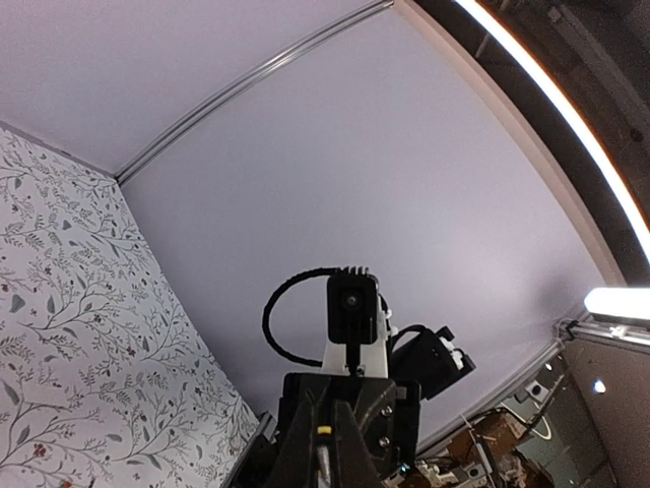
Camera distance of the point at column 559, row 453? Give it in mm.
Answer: 3231
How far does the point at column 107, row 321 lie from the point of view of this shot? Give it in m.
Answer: 0.463
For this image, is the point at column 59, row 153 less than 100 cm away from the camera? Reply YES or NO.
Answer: YES
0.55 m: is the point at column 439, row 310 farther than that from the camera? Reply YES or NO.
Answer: YES
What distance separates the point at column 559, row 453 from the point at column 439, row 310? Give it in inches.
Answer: 181.5
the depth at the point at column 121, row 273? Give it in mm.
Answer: 583
